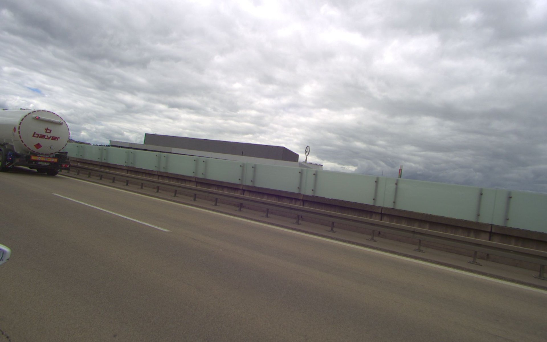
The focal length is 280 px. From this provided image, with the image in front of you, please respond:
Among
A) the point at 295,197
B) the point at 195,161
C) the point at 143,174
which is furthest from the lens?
the point at 143,174

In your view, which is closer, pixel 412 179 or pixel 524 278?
pixel 524 278

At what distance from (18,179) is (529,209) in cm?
1910

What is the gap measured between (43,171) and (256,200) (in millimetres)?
14408

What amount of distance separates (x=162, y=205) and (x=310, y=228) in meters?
5.75

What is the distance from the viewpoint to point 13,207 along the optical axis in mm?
6768

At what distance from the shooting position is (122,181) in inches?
691

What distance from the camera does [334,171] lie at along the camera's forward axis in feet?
35.0

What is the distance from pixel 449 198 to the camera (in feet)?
28.5

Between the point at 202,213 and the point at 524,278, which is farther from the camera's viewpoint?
the point at 202,213

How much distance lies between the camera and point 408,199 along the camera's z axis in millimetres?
9321

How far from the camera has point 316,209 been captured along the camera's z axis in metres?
10.9

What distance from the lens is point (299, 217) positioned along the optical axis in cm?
1114

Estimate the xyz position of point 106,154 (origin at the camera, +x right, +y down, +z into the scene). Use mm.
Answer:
(-11022, -1557, 18473)

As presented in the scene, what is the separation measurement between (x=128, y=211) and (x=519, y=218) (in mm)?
11240

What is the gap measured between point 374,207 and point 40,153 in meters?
16.2

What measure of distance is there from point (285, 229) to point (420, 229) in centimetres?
393

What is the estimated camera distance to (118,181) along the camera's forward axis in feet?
58.2

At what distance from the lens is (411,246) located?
8.84 meters

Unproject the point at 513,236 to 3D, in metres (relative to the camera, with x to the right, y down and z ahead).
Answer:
(6.67, 1.56, 7.85)

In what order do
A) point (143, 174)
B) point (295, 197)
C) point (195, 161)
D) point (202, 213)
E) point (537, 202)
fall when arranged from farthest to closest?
1. point (143, 174)
2. point (195, 161)
3. point (295, 197)
4. point (202, 213)
5. point (537, 202)

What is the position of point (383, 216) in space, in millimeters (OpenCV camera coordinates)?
(3735, 1235, 9643)

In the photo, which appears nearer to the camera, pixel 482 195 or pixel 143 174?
pixel 482 195
